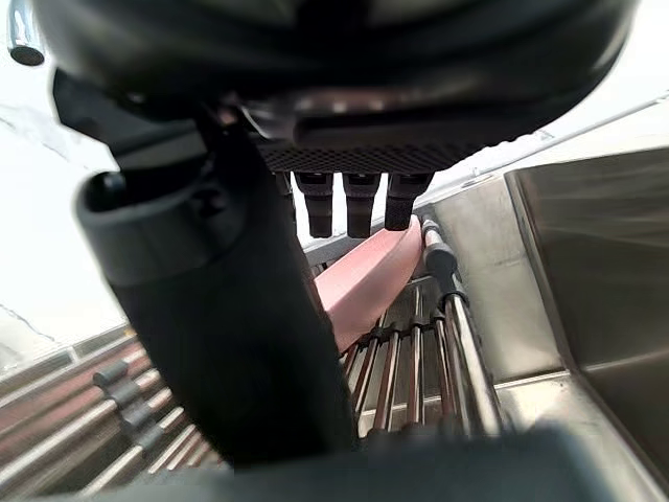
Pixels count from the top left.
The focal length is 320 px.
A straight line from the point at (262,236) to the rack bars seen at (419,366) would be 7 cm long.
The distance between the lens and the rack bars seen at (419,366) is 9 cm.
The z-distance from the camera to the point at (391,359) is 10 cm.
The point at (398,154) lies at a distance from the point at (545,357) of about 39 cm.
